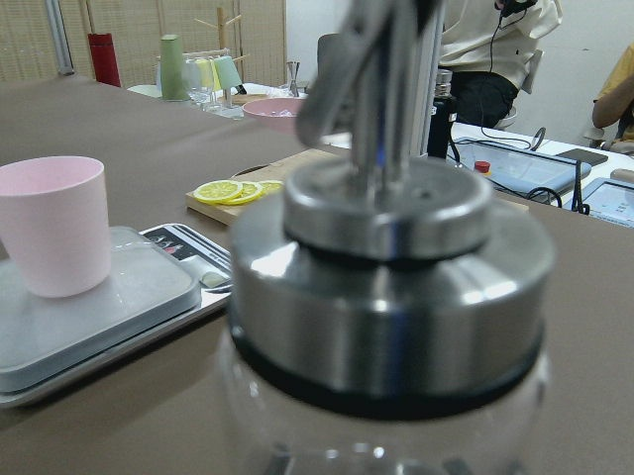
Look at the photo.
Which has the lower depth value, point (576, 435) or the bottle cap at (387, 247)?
The bottle cap at (387, 247).
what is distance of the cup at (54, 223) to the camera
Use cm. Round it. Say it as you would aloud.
Twenty-nine centimetres.
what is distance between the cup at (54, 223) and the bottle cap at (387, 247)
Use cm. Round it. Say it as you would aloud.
Twenty-one centimetres.
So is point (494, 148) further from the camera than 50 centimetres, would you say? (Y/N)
Y.
